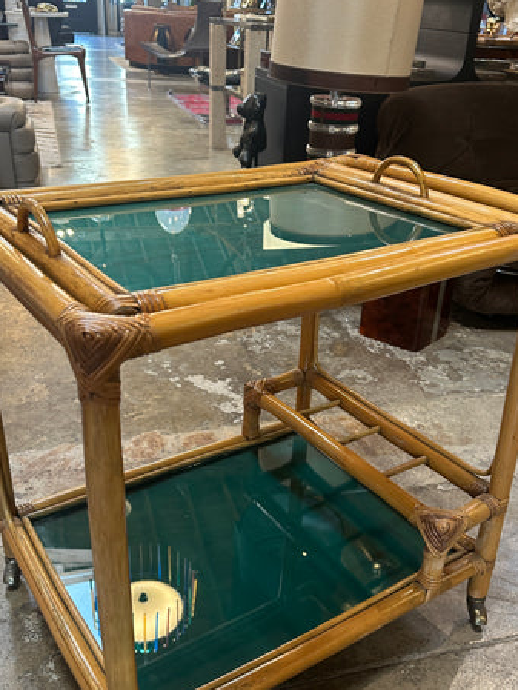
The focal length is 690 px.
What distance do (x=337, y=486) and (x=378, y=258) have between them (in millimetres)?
777

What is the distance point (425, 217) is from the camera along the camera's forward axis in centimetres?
118

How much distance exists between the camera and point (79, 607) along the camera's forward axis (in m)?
1.21

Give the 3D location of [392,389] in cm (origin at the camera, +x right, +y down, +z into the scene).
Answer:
(45, 15, 230)

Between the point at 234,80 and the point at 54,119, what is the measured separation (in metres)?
1.75

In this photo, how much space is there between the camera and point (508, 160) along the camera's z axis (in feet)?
10.0

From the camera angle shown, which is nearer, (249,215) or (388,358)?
(249,215)

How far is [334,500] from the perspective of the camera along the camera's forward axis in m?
1.52

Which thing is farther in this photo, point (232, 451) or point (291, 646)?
point (232, 451)

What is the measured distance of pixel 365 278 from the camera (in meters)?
0.86

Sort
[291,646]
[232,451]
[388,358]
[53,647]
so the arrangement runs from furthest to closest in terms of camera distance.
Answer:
[388,358] > [232,451] > [53,647] > [291,646]

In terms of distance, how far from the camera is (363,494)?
5.07ft

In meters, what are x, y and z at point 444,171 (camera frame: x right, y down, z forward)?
(0.77, -0.72, 2.91)

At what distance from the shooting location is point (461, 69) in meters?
3.36

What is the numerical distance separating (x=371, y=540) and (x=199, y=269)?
758mm

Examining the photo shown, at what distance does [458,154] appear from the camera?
2938 mm

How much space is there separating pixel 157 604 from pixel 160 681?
0.52 ft

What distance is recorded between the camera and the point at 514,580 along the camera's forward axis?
1.51 meters

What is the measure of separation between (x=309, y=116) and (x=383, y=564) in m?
2.22

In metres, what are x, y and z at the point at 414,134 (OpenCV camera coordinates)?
(0.63, -0.85, 2.84)

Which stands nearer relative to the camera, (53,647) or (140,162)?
(53,647)

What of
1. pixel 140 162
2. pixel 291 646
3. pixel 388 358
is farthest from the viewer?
pixel 140 162

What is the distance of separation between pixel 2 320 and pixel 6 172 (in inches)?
63.4
